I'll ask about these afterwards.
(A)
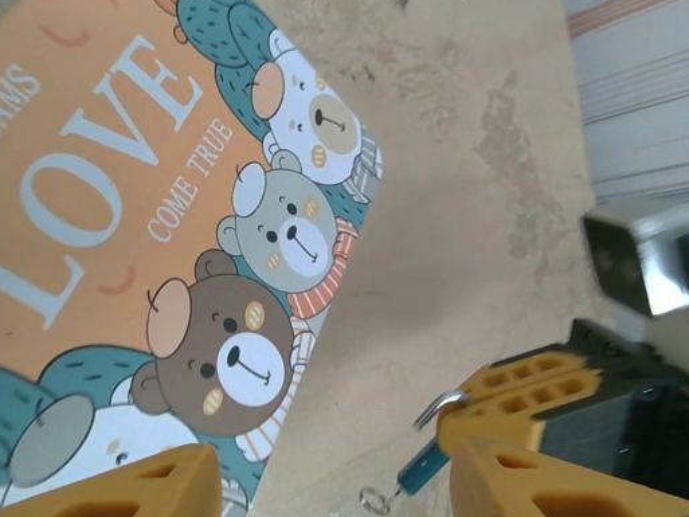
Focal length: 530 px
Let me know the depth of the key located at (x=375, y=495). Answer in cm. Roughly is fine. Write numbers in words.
Thirty centimetres
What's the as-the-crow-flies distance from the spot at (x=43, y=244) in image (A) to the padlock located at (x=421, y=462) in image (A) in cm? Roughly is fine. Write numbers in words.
Seventeen centimetres
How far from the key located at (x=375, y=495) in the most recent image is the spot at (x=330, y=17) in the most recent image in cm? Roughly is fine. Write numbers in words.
Twenty-nine centimetres
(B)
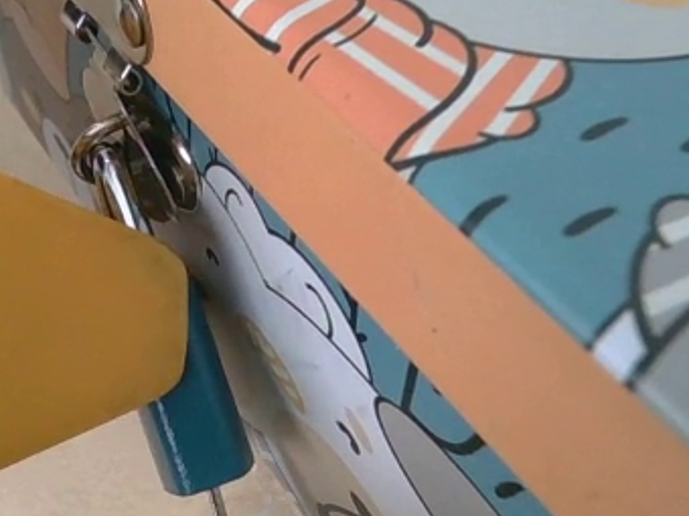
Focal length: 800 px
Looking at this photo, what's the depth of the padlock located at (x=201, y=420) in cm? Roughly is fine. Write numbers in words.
Eight centimetres
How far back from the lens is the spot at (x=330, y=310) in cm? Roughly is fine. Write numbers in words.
Seven centimetres
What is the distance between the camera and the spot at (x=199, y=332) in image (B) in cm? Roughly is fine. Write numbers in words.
Eight centimetres
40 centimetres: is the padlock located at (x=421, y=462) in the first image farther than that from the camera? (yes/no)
No
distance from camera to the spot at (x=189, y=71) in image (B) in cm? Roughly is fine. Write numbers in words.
Seven centimetres
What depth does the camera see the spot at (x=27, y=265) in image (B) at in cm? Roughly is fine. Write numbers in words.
Seven centimetres
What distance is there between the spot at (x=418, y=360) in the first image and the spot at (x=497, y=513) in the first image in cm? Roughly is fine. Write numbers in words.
Twenty-eight centimetres
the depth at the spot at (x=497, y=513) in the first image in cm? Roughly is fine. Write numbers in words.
Seven centimetres
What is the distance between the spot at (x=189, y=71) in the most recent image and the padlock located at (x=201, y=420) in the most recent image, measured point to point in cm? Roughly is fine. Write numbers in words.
Four centimetres
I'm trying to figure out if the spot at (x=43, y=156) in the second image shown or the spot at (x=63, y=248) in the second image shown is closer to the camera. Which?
The spot at (x=63, y=248) in the second image shown
